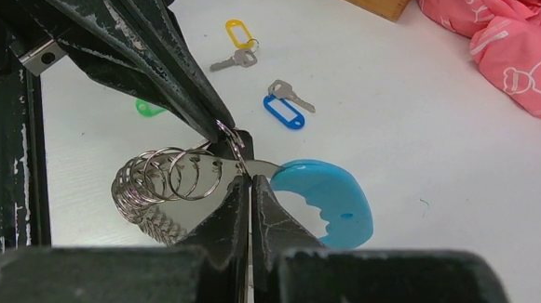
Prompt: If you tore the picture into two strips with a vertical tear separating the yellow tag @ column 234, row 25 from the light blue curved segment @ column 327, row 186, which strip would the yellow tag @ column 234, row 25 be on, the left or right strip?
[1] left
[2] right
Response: [1]

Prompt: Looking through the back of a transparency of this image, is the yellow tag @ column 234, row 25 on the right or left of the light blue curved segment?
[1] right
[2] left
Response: [1]

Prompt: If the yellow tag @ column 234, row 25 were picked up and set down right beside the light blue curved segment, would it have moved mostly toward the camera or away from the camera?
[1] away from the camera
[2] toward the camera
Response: [2]

